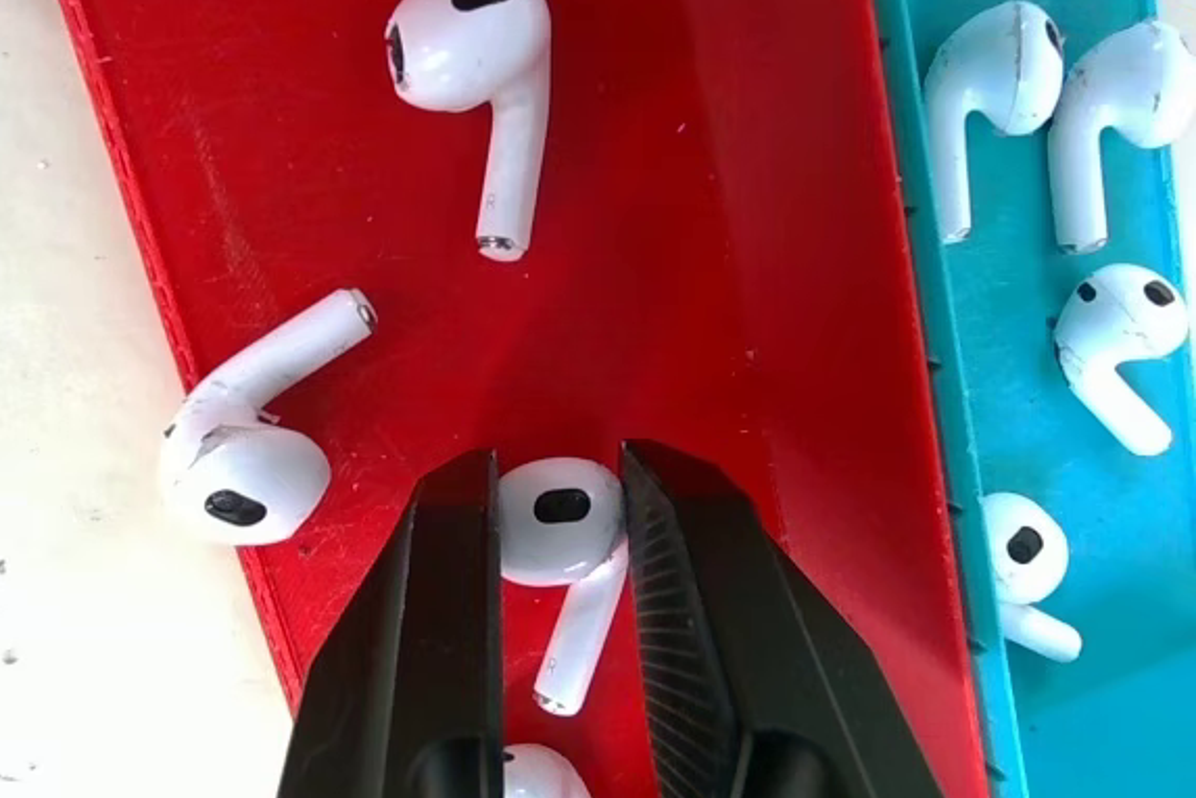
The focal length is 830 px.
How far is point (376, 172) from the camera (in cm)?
9.8
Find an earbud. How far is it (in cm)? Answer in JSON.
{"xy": [243, 477], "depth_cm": 8.5}
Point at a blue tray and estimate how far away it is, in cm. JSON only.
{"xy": [1092, 738], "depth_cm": 12.8}
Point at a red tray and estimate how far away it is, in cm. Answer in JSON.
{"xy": [710, 301], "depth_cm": 11.1}
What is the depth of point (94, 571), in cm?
10.4
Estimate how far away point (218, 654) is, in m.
0.109
